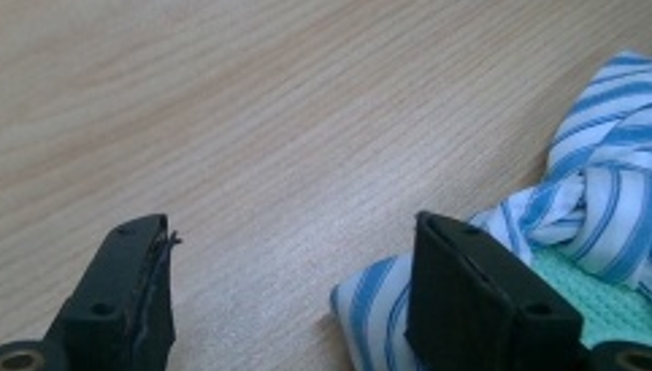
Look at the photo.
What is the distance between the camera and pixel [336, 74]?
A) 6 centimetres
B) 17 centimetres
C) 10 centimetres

B

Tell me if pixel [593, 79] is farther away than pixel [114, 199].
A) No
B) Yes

B

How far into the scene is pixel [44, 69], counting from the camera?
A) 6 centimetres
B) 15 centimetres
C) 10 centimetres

B

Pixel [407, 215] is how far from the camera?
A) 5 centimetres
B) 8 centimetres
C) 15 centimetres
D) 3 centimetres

C

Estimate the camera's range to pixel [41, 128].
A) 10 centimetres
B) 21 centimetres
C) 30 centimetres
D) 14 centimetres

D

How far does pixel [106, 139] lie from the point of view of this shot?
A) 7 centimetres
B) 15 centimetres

B

